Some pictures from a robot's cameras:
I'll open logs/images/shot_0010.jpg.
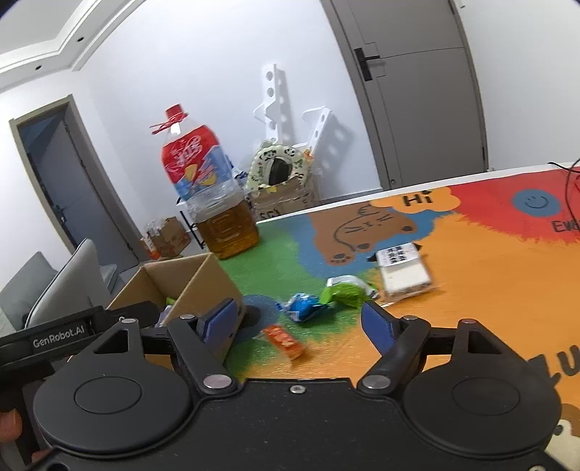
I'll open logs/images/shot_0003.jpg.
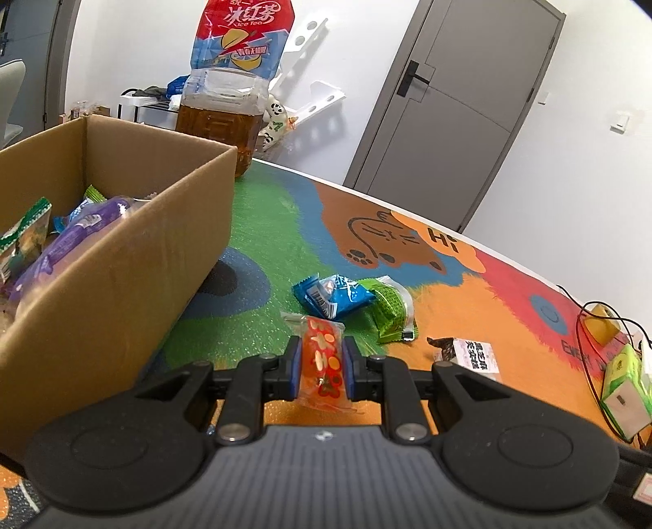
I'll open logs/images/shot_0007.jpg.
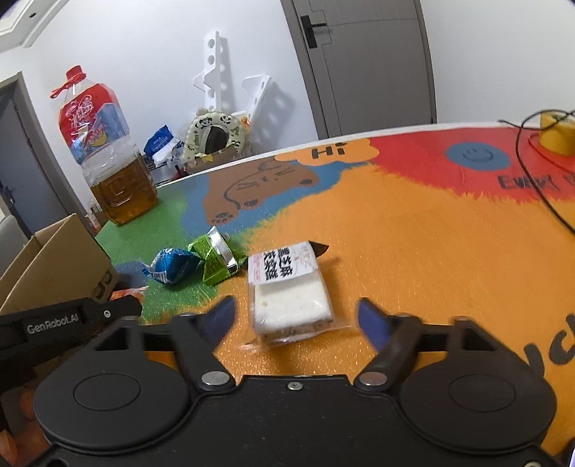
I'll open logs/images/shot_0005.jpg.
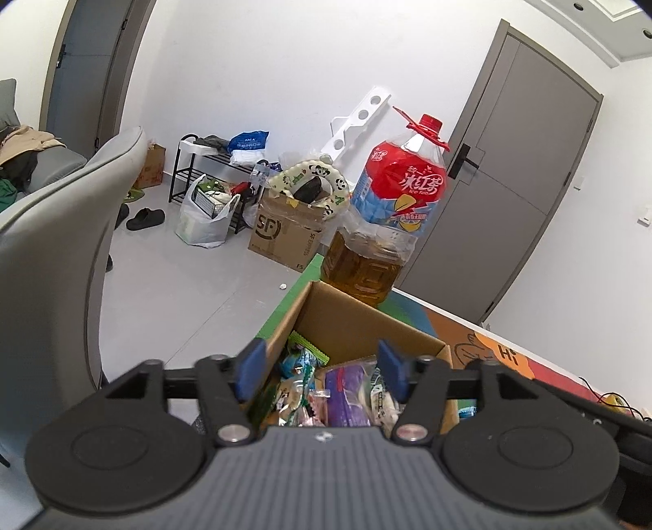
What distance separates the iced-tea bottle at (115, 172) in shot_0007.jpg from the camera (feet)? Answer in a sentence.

Its depth is about 1.2 feet.

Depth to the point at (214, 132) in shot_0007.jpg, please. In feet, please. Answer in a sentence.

I'd say 4.7 feet.

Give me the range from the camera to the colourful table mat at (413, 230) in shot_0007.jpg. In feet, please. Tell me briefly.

About 0.7 feet from the camera.

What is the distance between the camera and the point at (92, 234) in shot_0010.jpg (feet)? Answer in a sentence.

It's roughly 7.8 feet from the lens.

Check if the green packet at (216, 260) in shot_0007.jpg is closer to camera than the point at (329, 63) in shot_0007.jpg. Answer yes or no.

Yes

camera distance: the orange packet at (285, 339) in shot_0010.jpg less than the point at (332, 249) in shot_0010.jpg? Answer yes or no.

Yes

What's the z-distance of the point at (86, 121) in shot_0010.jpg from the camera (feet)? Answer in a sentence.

That's 6.2 feet.

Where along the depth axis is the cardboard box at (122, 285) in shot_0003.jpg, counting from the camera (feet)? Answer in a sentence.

It's 0.3 feet away.

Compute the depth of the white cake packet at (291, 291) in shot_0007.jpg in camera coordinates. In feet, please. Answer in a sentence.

That's 0.4 feet.

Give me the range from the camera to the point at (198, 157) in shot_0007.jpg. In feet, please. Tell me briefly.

About 5.1 feet.

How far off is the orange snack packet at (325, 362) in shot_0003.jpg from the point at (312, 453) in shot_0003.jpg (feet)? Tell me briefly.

Roughly 0.3 feet.

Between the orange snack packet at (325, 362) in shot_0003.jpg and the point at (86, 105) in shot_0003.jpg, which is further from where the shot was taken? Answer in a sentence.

It's the point at (86, 105) in shot_0003.jpg.

